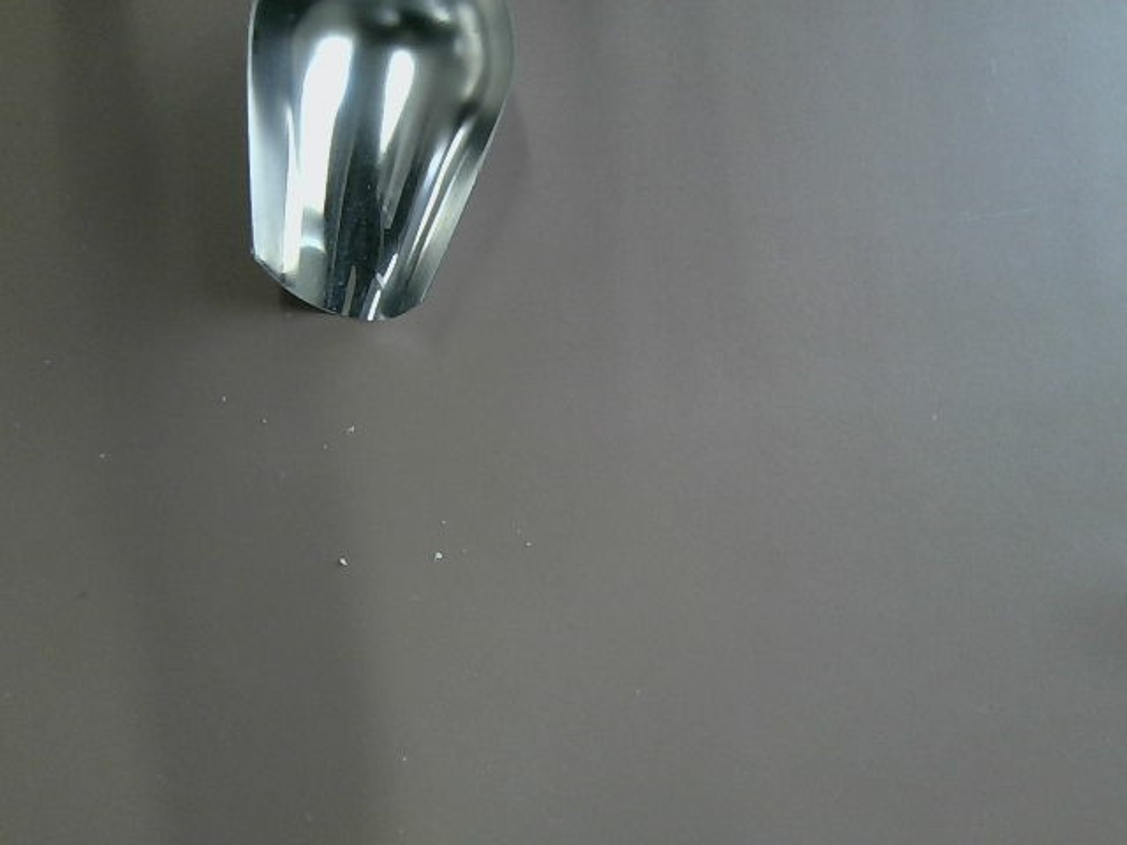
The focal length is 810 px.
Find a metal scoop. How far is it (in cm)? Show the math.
Position in the image: (377, 95)
Edge pixels: (250, 160), (483, 160)
Size in the image = 483 - 250 = 233 px
True size ≈ 8.7 cm
Distance from the camera = focal length * true size / size in the image = 810 * 8.7 / 233 = 30.2 cm
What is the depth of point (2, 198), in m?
0.328
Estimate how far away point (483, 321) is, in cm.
34.1
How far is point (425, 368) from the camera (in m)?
0.340
